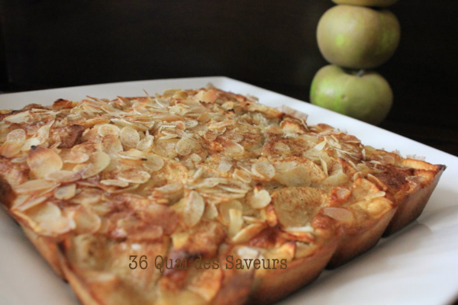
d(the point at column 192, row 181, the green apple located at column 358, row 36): 10.5 inches
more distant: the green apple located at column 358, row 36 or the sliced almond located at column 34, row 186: the green apple
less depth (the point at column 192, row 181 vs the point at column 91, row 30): the point at column 192, row 181
